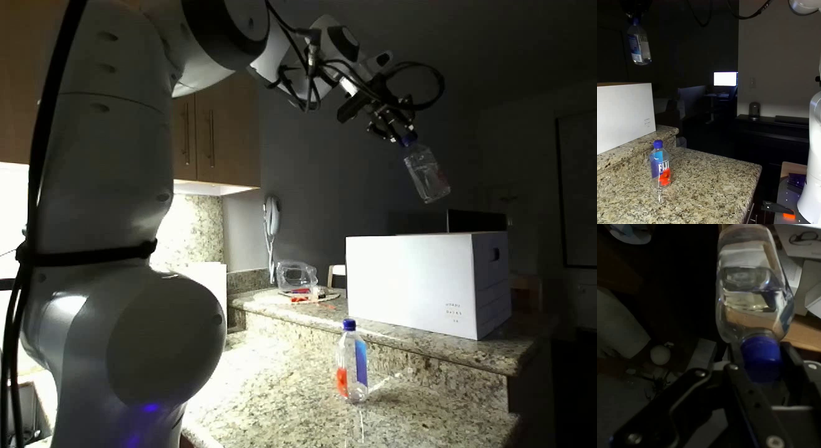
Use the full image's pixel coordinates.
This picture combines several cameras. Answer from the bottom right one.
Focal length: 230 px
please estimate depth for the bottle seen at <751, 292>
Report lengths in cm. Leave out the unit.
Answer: 18.8
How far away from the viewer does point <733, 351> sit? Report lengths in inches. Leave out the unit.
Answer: 5.9
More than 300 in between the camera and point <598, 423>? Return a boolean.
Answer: False
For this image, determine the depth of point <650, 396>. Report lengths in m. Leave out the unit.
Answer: 3.508
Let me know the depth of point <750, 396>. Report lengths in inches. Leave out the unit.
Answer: 3.7
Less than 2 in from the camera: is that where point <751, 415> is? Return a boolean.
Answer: False
